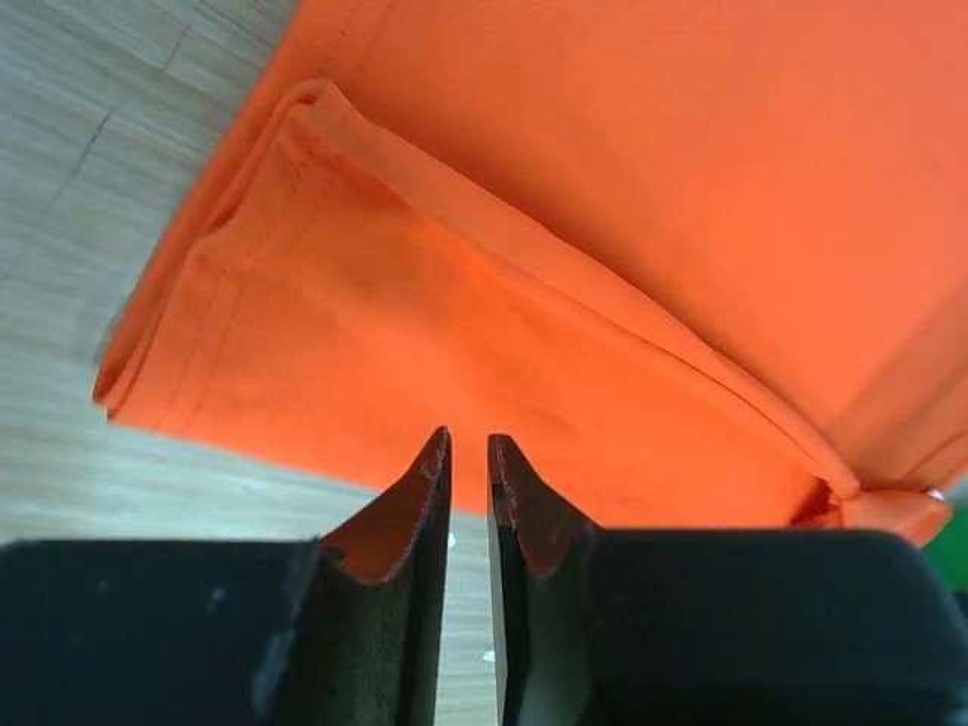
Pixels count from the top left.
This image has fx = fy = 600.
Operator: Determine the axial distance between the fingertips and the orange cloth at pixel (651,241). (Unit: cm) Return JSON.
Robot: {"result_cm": 8.8}
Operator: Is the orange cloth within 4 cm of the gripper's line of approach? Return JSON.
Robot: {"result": false}
